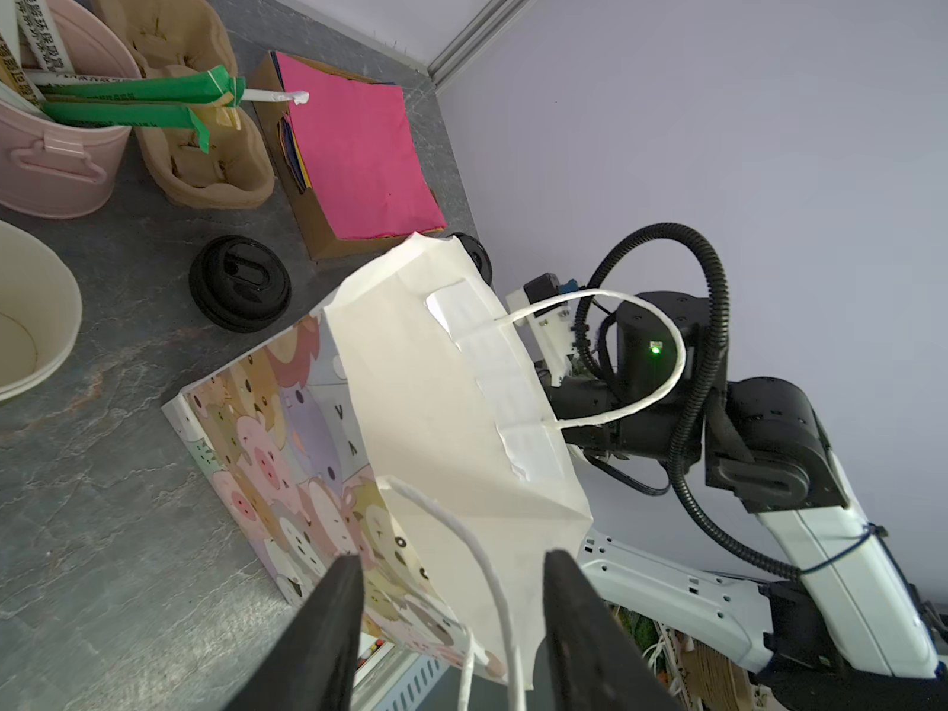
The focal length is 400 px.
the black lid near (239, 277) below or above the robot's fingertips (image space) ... Above.
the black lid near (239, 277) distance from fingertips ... 36 cm.
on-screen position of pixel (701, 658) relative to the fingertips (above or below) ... Below.
